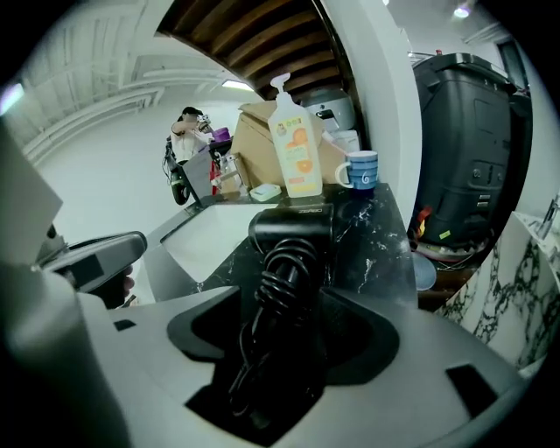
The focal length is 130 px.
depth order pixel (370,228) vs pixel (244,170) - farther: pixel (244,170)
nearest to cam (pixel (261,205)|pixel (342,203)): pixel (342,203)
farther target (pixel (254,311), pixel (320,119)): pixel (320,119)
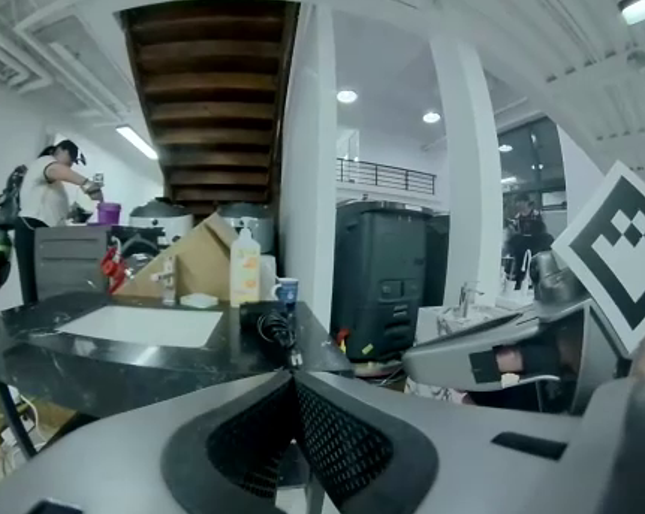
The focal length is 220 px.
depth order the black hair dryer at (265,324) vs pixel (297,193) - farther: pixel (297,193)
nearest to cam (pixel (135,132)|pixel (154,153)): pixel (154,153)
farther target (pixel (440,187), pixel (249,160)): pixel (440,187)
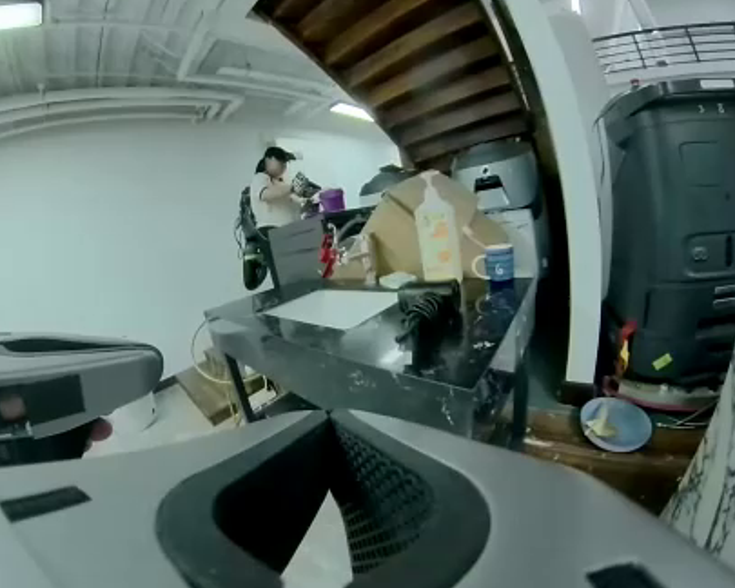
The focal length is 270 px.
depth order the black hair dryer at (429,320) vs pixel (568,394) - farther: pixel (568,394)
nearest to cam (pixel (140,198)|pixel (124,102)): pixel (124,102)
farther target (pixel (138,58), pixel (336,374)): pixel (138,58)
